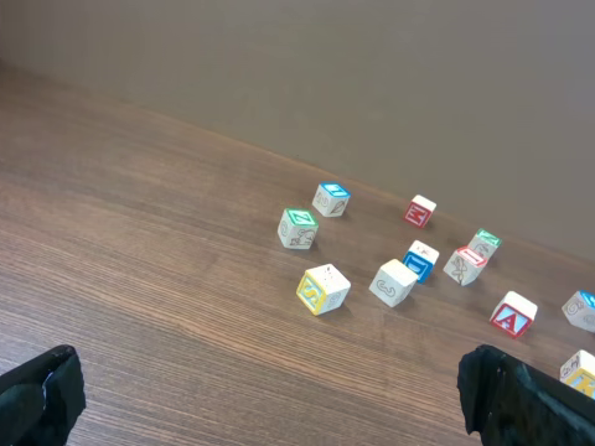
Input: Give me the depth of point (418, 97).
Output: 547 mm.
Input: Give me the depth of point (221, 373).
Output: 268 mm.
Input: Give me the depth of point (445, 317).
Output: 401 mm.
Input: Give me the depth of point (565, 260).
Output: 613 mm.
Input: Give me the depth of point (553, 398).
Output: 70 mm.
